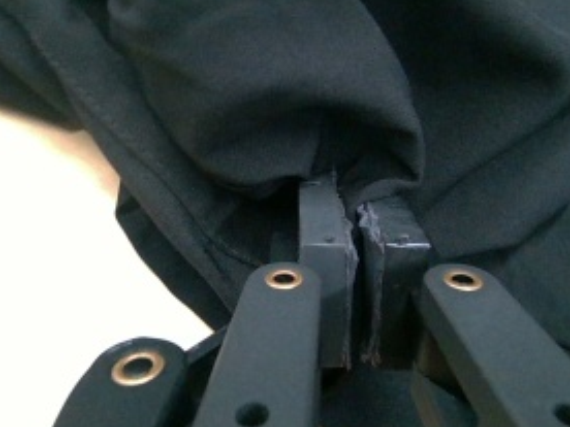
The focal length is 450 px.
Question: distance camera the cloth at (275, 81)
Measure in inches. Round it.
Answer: ~4 inches

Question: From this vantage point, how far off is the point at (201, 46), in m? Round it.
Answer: ~0.09 metres

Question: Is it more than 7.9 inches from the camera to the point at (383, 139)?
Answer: No

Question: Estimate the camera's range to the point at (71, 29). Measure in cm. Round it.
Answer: ~12 centimetres

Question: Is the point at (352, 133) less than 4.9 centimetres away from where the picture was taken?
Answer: No

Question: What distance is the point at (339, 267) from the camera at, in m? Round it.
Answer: ~0.08 metres

